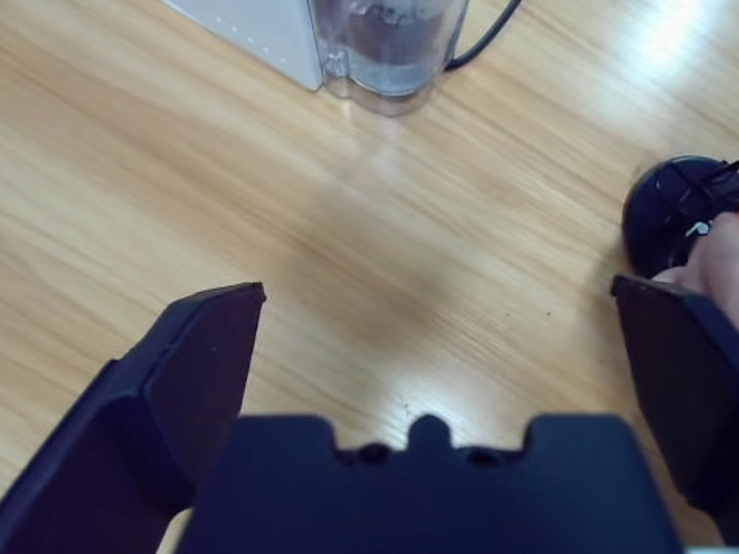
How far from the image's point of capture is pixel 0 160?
32.6 cm

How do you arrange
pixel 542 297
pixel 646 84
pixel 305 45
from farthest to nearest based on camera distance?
pixel 646 84
pixel 542 297
pixel 305 45

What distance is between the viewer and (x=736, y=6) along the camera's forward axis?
1.138 ft

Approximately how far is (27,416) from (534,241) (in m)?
0.34

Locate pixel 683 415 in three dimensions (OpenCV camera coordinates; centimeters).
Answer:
(5.9, 2.6, 7.9)

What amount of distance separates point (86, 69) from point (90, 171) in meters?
0.07

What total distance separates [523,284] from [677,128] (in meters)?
0.17

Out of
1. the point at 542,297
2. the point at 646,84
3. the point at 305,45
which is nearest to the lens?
the point at 305,45

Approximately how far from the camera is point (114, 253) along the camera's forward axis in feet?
1.03

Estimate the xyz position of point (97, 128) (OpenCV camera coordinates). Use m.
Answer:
(-0.176, -0.096, 0.330)

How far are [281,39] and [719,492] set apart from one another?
0.31 m

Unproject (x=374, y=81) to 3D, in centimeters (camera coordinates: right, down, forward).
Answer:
(0.4, -12.3, 30.1)

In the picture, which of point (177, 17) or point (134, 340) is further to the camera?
point (177, 17)

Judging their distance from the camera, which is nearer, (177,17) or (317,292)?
(317,292)

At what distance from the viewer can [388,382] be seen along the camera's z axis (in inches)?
11.81

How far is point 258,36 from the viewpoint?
30.7cm

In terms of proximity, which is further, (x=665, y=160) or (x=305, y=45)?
(x=665, y=160)

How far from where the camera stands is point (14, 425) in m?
0.30

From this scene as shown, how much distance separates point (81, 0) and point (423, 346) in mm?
331

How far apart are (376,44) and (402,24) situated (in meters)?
0.02

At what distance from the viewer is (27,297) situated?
31.1 centimetres

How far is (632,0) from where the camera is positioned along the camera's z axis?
0.35 metres

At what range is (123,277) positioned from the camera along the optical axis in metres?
0.31
